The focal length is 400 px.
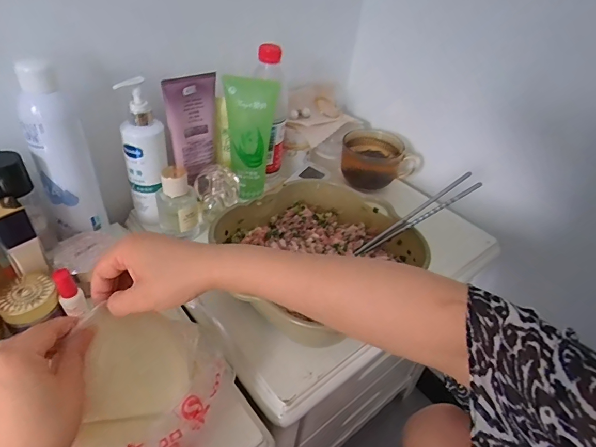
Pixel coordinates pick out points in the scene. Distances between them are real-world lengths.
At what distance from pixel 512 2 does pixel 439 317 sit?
13.36 inches

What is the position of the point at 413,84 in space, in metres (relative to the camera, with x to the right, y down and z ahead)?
(0.214, -0.257, 0.733)

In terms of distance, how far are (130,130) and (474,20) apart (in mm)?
451

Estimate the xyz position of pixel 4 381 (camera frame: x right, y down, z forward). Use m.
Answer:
(-0.189, 0.102, 0.256)

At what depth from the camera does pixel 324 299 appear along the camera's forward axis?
30.3cm

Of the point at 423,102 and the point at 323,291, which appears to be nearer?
the point at 323,291

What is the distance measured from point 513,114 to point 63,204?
622mm

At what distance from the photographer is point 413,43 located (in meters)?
0.662

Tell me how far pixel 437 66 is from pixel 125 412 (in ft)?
2.098

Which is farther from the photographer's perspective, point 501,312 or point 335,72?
point 335,72

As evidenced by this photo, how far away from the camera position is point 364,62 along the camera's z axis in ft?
2.627

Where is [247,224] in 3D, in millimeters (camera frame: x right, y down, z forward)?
(-67, 1, 522)

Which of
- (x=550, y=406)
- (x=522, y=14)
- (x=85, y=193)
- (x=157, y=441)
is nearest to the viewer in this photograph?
(x=550, y=406)

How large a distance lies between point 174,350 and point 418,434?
0.260m

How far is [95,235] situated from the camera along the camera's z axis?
47.8cm

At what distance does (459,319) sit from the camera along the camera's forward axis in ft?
0.912

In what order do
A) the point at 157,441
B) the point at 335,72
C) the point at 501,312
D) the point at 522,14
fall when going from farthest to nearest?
the point at 335,72, the point at 522,14, the point at 157,441, the point at 501,312

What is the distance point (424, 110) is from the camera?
0.761m

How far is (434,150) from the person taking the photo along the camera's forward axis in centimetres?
84.3

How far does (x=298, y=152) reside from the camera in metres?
0.686

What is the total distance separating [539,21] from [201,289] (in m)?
0.392

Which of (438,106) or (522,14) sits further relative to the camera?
(438,106)

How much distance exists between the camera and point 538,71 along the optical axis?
0.452 meters
